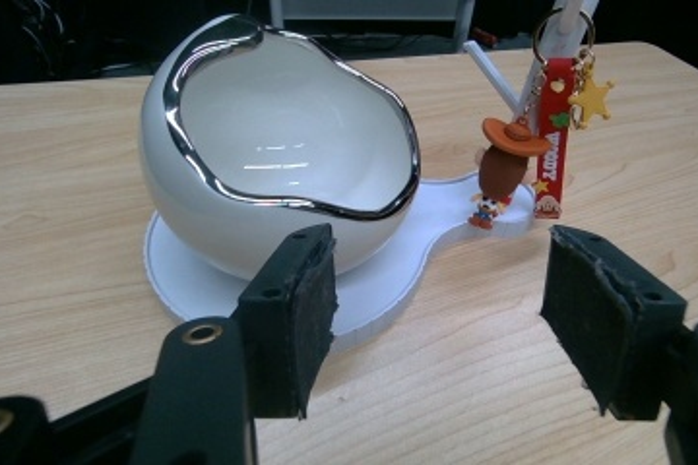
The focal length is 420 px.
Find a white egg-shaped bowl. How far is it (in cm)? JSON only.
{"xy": [280, 142], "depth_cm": 25.3}
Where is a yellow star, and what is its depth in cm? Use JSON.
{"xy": [588, 99], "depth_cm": 22.2}
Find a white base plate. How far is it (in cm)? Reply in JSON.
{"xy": [196, 289], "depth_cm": 22.2}
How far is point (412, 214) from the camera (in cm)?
28.4
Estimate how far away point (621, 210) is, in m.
0.33
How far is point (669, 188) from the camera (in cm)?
36.1
